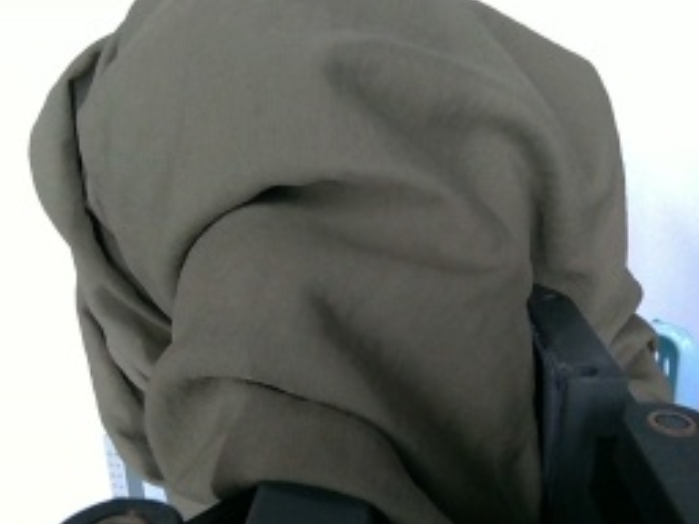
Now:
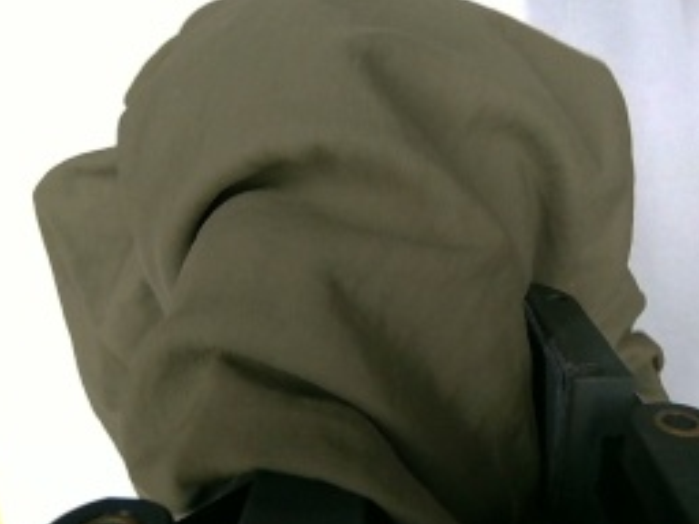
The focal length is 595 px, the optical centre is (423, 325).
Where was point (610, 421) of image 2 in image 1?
on the gripper
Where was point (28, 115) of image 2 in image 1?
out of view
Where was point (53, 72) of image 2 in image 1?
out of view
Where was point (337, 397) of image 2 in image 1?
moved
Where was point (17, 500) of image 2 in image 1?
out of view
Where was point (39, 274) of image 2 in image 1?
out of view
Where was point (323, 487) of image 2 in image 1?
on the gripper
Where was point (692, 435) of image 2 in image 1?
on the gripper
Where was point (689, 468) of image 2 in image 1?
on the gripper
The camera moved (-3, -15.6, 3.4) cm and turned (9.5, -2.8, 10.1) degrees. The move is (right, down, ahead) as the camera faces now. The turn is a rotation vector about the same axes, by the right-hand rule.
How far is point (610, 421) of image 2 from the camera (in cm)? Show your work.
In image 1: it moves with the camera, so can't triangulate
Estimated depth ≈ 7.9 cm
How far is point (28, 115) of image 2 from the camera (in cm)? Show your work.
In image 1: out of view, so can't triangulate
Estimated depth ≈ 31.9 cm
